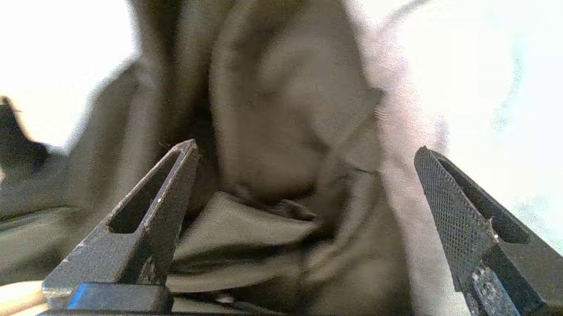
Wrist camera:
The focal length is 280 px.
The real-world distance between the spot at (x=456, y=125) and the spot at (x=421, y=33) is approximately 7.9 cm.
The photo places the spot at (x=413, y=53) at a depth of 22.8 cm.
The distance of the spot at (x=419, y=239) from the spot at (x=300, y=150) is about 11.5 cm.
From the lens, the spot at (x=434, y=277) is about 21.0 cm away.
The distance separating the spot at (x=434, y=277) and the spot at (x=486, y=19) is roughly 19.9 cm.
